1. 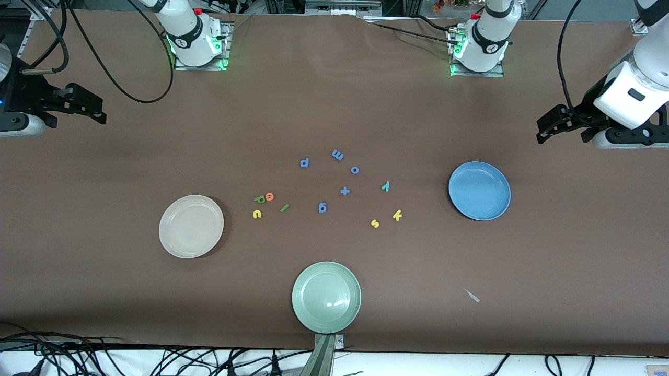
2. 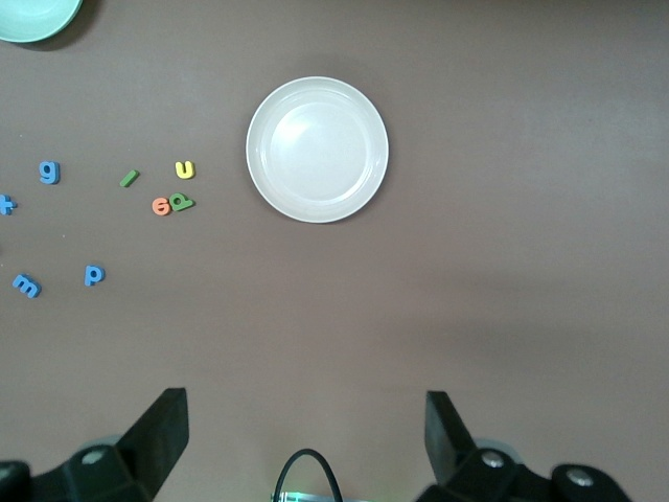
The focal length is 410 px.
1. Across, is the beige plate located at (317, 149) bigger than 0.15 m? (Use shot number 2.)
Yes
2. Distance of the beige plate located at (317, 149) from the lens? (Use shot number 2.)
Around 0.582 m.
